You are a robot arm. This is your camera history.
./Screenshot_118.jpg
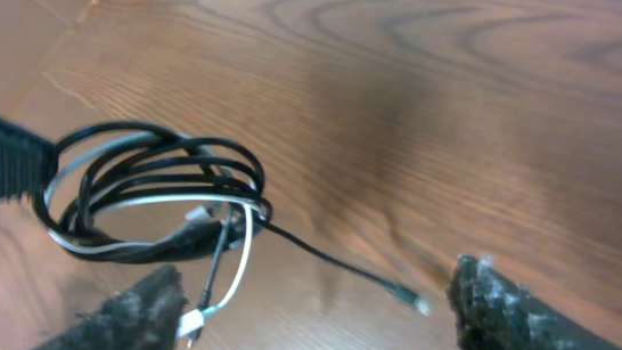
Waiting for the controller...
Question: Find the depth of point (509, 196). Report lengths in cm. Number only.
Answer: 30.1

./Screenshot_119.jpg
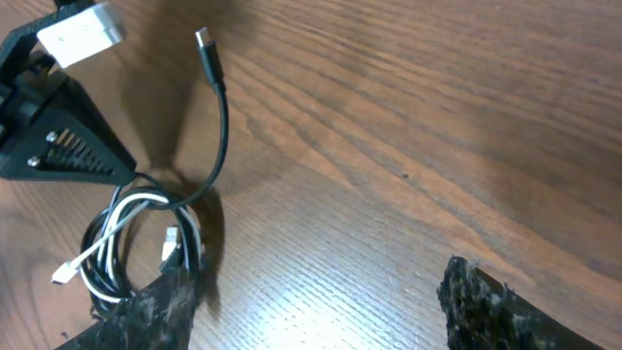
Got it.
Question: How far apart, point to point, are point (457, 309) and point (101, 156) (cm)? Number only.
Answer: 25.6

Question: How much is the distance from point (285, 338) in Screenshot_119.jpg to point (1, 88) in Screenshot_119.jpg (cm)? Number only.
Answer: 22.2

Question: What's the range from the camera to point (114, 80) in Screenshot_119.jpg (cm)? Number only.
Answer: 36.1

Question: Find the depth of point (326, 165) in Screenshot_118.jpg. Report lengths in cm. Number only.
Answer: 38.4

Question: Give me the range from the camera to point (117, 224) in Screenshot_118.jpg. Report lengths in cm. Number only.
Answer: 48.0

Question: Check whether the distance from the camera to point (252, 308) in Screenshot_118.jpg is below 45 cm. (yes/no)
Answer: Yes

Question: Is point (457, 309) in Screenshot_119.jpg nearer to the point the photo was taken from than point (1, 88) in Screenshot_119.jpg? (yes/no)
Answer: Yes

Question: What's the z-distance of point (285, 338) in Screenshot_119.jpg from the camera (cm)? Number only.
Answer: 23.9

